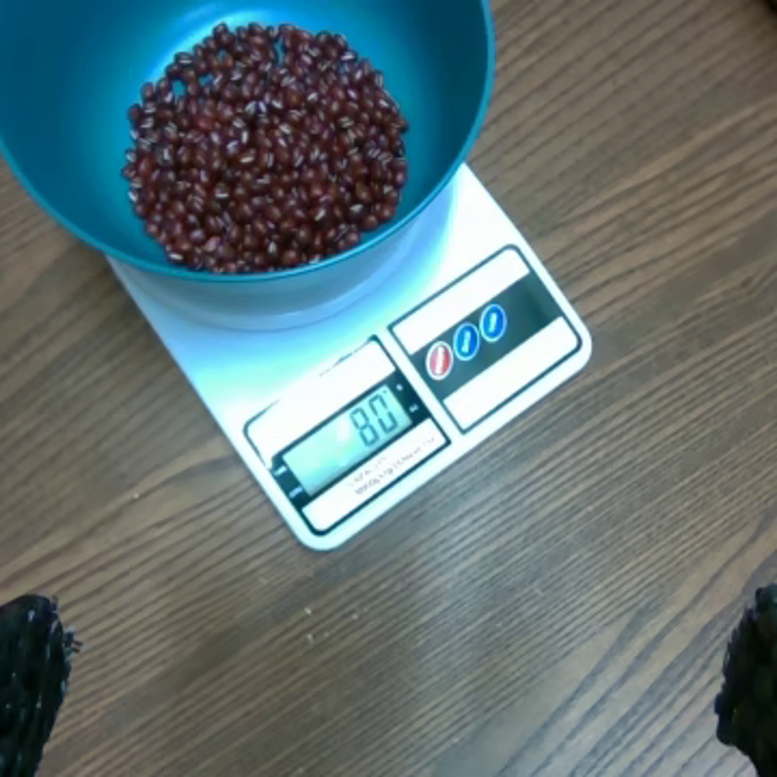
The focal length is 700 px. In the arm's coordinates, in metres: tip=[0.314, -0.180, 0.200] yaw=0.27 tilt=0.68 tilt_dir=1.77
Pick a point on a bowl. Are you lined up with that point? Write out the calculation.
Bowl: at (72, 52)
Where the gripper would land, going straight down: (377, 578)
Gap right in the picture ~ -0.120 m
Gap up in the picture ~ 0.193 m
Picture right, in the arm's axes = (cos(yaw), sin(yaw)) = (cos(0.27), sin(0.27)) = (0.964, 0.267)
Picture up, in the arm's axes = (-sin(yaw), cos(yaw)) = (-0.267, 0.964)
Move = gap right * picture right + gap up * picture up = -0.120 * (0.964, 0.267) + 0.193 * (-0.267, 0.964) = (-0.167, 0.154) m
Target = tip + move = (0.314, -0.180) + (-0.167, 0.154) = (0.147, -0.026) m
Distance to move = sqrt((-0.167)**2 + 0.154**2) = 0.227 m
Lined up (within 0.02 m)? 0.227 >= 0.02, so no
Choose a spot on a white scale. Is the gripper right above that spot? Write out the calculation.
White scale: at (359, 380)
Where the gripper would land, going straight down: (377, 578)
Gap right in the picture ~ -0.009 m
Gap up in the picture ~ 0.080 m
Picture right, in the arm's axes = (cos(yaw), sin(yaw)) = (cos(0.27), sin(0.27)) = (0.964, 0.267)
Picture up, in the arm's axes = (-sin(yaw), cos(yaw)) = (-0.267, 0.964)
Move = gap right * picture right + gap up * picture up = -0.009 * (0.964, 0.267) + 0.080 * (-0.267, 0.964) = (-0.030, 0.075) m
Target = tip + move = (0.314, -0.180) + (-0.030, 0.075) = (0.284, -0.105) m
Distance to move = sqrt((-0.030)**2 + 0.075**2) = 0.081 m
Lined up (within 0.02 m)? 0.081 >= 0.02, so no
